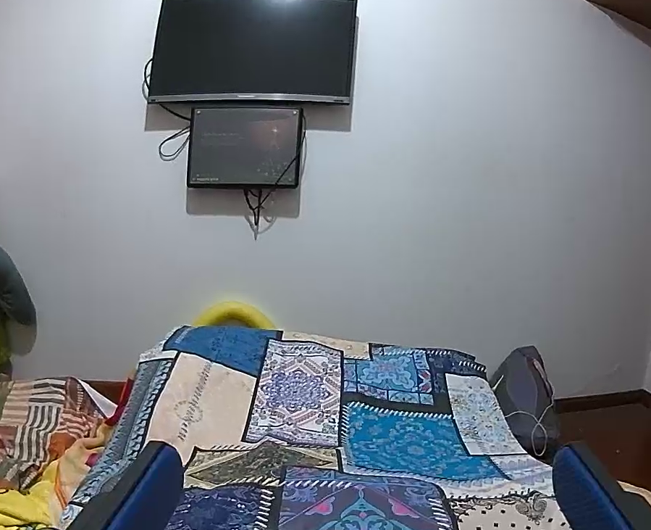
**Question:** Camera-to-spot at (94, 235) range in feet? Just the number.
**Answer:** 5.1

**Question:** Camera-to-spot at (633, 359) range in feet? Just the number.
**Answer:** 6.2

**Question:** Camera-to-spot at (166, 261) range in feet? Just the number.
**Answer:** 5.3

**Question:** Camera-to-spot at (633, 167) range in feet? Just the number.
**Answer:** 5.7

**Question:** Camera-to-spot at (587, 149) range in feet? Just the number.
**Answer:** 5.6

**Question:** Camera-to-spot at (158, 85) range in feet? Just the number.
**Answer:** 4.7

